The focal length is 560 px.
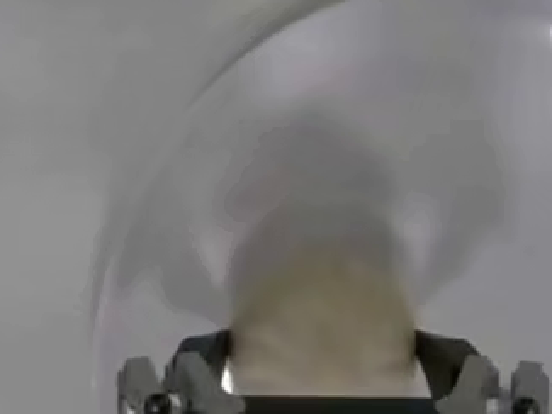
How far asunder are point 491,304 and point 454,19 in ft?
0.412

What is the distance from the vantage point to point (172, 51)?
9.91 inches

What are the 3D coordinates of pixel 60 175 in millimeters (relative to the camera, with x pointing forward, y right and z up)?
(247, -93, 14)

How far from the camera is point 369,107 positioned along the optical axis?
24.1 cm

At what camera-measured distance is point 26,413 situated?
24.1 cm

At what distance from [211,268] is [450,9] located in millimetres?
148

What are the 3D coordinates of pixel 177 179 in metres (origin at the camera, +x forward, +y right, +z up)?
(0.229, -0.039, 0.011)

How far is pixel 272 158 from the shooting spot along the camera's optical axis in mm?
238

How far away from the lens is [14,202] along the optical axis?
0.808 feet

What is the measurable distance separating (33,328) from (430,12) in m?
0.216

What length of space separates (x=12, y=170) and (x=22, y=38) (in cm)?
5.8

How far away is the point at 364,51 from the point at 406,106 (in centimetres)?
3.0

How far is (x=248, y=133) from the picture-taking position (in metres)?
0.234

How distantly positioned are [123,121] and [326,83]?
90 mm

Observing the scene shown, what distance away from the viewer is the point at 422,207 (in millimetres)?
246

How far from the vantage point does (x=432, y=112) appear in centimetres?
24.4

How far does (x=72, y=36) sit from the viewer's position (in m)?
0.251

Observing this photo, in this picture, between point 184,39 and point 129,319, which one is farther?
point 184,39

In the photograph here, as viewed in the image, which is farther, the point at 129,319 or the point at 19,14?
the point at 19,14

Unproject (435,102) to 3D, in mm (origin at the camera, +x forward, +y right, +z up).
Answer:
(243, 70, 45)
